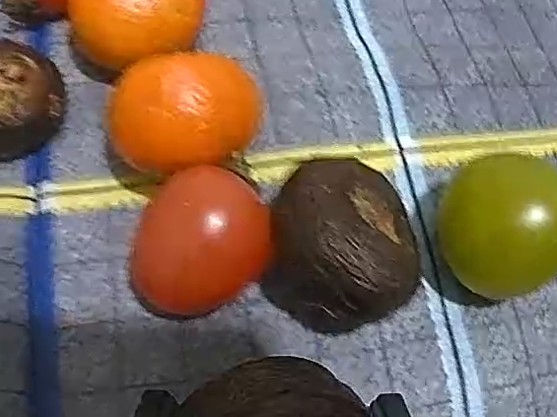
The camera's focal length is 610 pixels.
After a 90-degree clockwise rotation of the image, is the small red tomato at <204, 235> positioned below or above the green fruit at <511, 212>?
above

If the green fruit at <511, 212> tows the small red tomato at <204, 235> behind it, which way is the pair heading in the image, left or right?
right

